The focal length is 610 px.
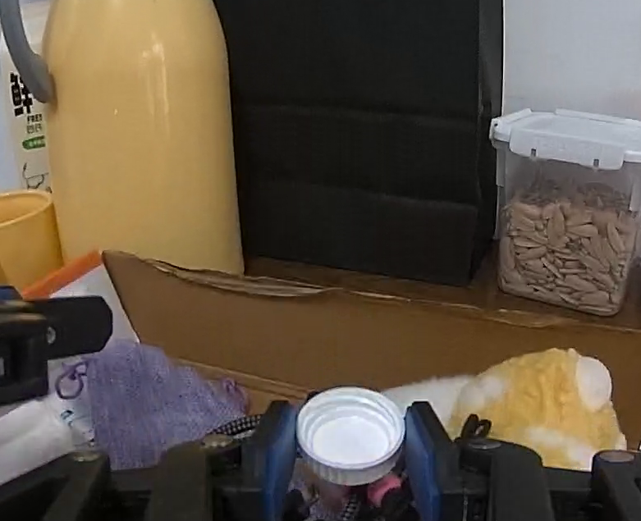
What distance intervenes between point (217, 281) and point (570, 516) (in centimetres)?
25.4

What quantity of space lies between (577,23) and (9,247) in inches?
18.86

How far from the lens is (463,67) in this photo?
0.40 metres

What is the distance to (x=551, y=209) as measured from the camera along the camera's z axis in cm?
39.3

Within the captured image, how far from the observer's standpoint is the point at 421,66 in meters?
0.41

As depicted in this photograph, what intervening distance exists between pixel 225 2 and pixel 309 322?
0.30 meters

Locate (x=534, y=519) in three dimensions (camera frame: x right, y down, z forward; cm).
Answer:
(2.7, 3.3, 6.9)

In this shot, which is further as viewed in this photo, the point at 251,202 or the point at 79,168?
the point at 251,202

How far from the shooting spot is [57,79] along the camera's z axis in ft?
1.18

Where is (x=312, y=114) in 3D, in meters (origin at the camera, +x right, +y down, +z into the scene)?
(-0.007, -0.114, 0.466)

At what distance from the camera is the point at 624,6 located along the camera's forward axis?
0.43 meters

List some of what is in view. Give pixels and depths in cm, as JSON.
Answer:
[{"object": "white screw cap", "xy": [350, 432], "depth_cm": 12.4}, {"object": "lilac knitted cloth", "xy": [153, 394], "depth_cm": 25.8}]

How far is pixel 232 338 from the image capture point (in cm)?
33.0

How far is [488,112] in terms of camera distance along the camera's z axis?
42.2cm

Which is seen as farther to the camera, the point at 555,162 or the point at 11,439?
the point at 555,162

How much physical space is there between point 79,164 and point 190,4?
12.9 cm

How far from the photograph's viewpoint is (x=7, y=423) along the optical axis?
0.21 m

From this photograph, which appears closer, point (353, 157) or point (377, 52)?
point (377, 52)
